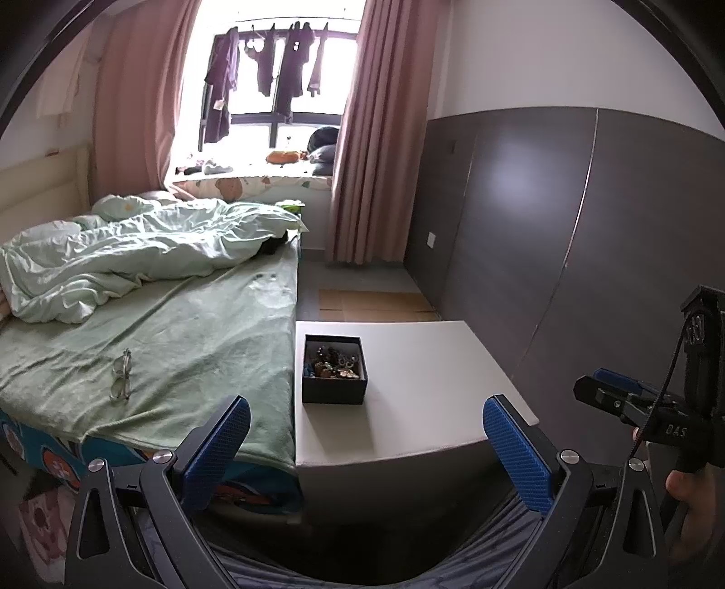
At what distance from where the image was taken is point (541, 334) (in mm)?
819

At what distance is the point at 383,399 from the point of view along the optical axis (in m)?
0.471

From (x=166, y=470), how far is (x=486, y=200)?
1.348 metres

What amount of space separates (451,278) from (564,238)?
0.782 m

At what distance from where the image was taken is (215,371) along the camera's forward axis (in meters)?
0.464

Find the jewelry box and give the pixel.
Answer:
(334,374)

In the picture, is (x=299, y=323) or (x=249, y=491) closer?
(x=249, y=491)

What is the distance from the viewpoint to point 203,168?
1805 mm

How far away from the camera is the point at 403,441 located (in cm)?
39.5

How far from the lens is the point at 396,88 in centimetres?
136.9

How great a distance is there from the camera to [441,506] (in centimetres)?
54.8

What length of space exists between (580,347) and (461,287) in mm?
768

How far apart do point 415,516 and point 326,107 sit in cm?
309.8

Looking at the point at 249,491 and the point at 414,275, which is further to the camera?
the point at 414,275

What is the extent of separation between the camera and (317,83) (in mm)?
1613

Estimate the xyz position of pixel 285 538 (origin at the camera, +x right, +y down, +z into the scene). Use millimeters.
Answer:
(-156, 441, 404)

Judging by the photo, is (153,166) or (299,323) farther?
(153,166)

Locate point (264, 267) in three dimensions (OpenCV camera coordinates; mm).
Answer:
(-333, -160, 881)
